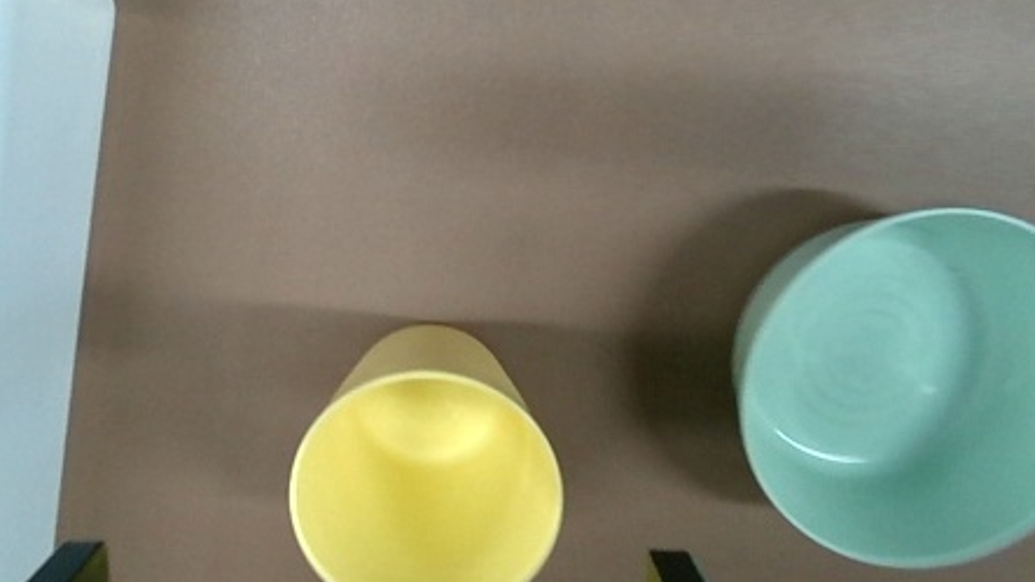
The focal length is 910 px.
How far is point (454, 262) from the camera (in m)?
0.324
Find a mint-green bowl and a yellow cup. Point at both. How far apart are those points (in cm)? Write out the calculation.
Mint-green bowl: at (933, 363), depth ≈ 33.0 cm
Yellow cup: at (424, 494), depth ≈ 32.7 cm
Difference in the image plane ≈ 19.2 cm
Depth difference = 33.0 − 32.7 = 0.3 cm
Straight-line distance = √(difference in the image plane² + depth difference²) = √(19.2² + 0.3²) = 19.2 cm
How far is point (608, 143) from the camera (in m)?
0.315
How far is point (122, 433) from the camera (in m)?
0.339
